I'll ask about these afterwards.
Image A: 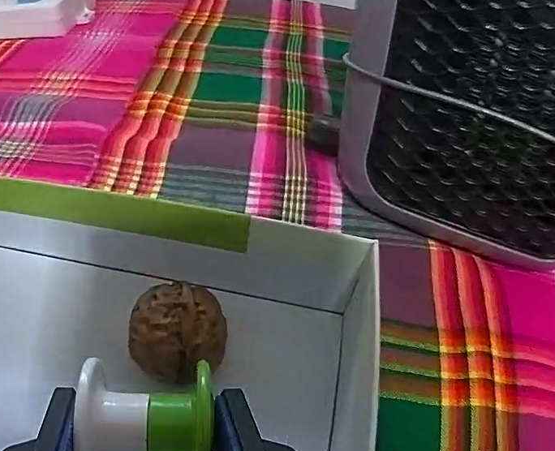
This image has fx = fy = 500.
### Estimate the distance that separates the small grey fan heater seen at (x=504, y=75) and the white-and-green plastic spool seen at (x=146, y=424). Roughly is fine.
Roughly 6 inches.

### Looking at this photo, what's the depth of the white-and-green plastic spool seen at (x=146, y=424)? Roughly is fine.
Roughly 4 inches.

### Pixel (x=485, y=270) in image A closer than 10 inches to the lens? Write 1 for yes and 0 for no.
1

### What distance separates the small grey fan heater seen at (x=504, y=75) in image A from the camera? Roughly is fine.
Roughly 6 inches.

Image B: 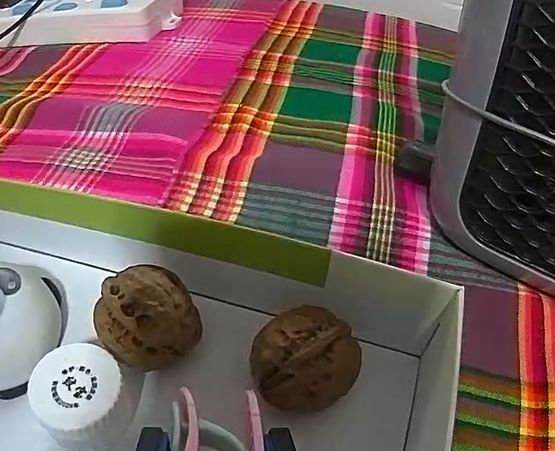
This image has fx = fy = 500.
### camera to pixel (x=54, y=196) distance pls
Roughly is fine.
Roughly 6 inches.

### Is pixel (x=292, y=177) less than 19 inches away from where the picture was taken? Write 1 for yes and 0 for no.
1

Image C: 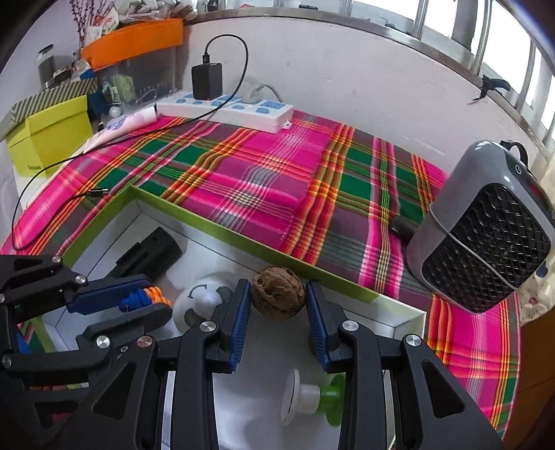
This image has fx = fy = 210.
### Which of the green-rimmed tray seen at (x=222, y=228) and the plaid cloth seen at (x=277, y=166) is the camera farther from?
The plaid cloth.

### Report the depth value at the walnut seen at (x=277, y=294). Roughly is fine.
Roughly 4 inches.

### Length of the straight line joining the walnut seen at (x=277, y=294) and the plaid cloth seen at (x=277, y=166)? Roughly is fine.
Roughly 6 inches.

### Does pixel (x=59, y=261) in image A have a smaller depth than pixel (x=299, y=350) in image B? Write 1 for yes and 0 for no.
0

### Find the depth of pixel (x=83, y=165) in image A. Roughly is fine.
Roughly 8 inches.

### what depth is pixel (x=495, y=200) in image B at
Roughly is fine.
Roughly 6 inches.

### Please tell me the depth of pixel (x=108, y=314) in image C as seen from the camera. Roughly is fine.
Roughly 4 inches.

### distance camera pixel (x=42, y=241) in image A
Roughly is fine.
Roughly 6 inches.

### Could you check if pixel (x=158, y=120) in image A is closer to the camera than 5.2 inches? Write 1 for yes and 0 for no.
0

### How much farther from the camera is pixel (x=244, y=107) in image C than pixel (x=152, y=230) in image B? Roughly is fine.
5 inches.

